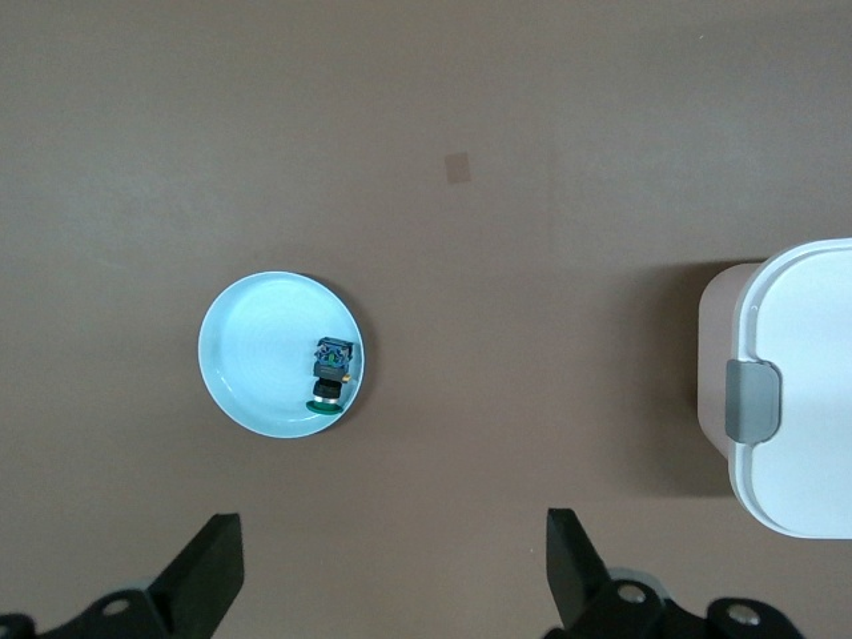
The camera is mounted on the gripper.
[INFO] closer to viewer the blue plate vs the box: The box.
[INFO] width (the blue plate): 18.5 centimeters.
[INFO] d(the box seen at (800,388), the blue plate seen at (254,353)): 51.6 centimeters.
